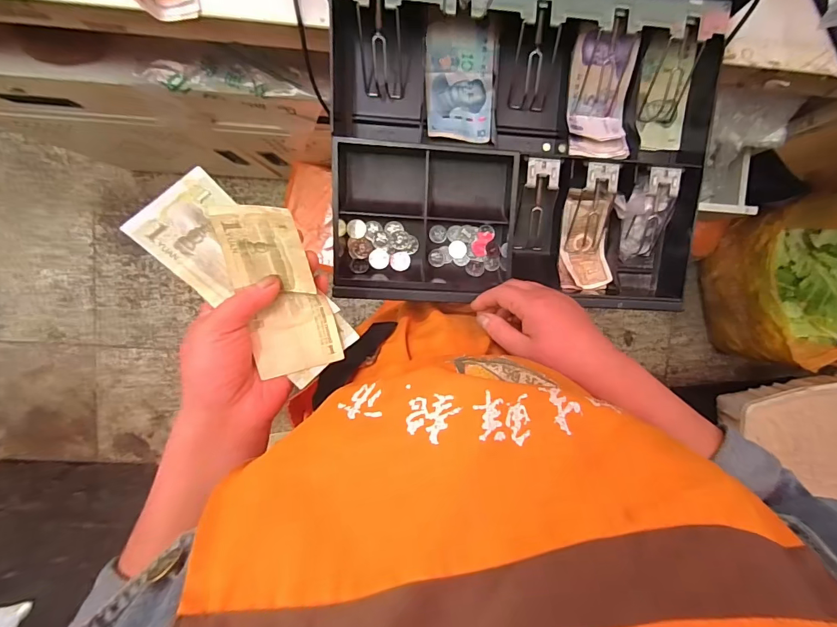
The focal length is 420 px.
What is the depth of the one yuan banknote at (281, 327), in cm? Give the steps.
Endpoints: (238, 205), (292, 379)
Real size ≈ 13.1 cm
Size in the image = sqrt((292 - 238)^2 + (379 - 205)^2) = 182 px
Depth = focal length * real size / size in the image = 420 * 13.1 / 182 = 30.2 cm
